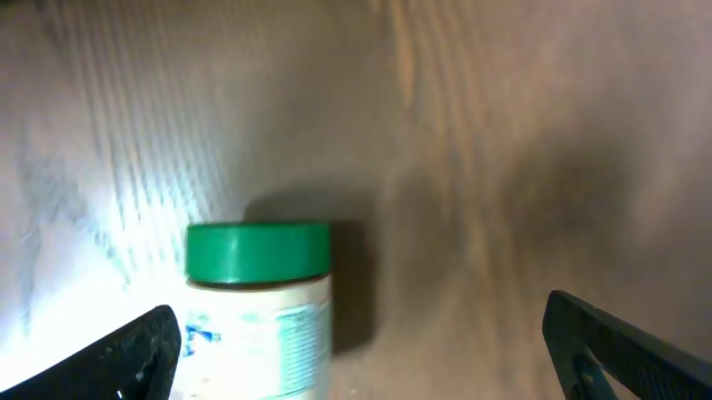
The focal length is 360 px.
the green lid located at (240, 253) width (real):
23 millimetres.
the green lid located at (240, 253) maximum length:
61 millimetres.
sensor-to-green lid located at (240, 253) distance:
144 millimetres.
